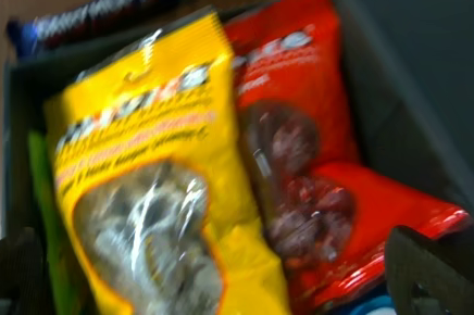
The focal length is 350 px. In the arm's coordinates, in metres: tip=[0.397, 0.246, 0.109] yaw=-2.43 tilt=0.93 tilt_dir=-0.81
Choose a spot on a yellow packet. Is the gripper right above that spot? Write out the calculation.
Yellow packet: at (181, 264)
Spot straight below the gripper: (214, 274)
Gap right in the picture ≈ -0.012 m
Gap up in the picture ≈ 0.004 m
Picture right, in the arm's axes = (cos(yaw), sin(yaw)) = (cos(-2.43), sin(-2.43)) = (-0.757, -0.653)
Picture up, in the arm's axes = (-sin(yaw), cos(yaw)) = (0.653, -0.757)
Move = gap right × picture right + gap up × picture up = -0.012 × (-0.757, -0.653) + 0.004 × (0.653, -0.757) = (0.012, 0.005) m
Target = tip + move = (0.397, 0.246) + (0.012, 0.005) = (0.409, 0.251) m
Length of the move = √(0.012² + 0.005²) = 0.013 m
Lined up (within 0.02 m)? 0.013 < 0.02, so yes
